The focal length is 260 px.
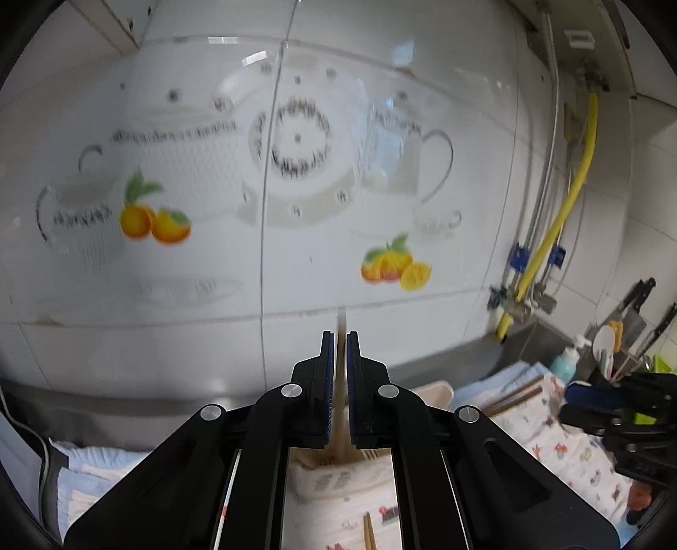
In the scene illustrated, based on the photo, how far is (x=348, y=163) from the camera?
0.698 ft

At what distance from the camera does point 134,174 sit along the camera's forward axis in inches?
5.65

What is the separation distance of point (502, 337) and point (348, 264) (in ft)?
1.328

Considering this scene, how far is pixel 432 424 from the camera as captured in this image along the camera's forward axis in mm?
68

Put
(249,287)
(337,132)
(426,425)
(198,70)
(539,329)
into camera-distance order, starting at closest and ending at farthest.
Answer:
(426,425) < (198,70) < (337,132) < (249,287) < (539,329)

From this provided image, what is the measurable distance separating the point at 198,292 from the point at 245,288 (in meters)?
0.043

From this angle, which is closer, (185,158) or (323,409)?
(323,409)

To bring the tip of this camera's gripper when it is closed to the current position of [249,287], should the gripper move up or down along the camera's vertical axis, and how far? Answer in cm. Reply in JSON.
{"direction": "up", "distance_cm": 2.3}

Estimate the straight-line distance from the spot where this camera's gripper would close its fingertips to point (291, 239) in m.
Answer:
0.120

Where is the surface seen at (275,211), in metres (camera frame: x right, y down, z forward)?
(-0.053, -0.051, 0.206)

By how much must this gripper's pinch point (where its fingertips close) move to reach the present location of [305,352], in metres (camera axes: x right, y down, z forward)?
(-0.039, 0.053, 0.151)

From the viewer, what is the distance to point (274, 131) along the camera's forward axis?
0.178 metres

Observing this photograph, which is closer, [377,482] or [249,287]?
[249,287]

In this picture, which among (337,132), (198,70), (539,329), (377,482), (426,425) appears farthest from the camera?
(539,329)

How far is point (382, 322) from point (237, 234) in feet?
0.642

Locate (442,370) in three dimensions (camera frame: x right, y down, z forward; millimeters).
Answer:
(168, 159, 385)

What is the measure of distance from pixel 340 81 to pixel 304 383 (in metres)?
0.221

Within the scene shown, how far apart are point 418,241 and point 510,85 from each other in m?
0.288

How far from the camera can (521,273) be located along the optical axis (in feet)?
1.154

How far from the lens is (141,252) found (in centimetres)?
17.0

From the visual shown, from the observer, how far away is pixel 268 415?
0.224ft

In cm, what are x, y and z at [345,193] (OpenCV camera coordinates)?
(0.4, -7.1, 22.4)

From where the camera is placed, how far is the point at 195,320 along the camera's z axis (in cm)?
21.4

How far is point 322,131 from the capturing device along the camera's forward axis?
0.630ft

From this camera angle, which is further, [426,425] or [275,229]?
[275,229]

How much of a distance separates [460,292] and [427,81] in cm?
28.5

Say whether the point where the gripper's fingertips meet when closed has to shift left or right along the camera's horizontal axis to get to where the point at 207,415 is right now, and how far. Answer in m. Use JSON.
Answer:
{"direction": "left", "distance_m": 0.041}
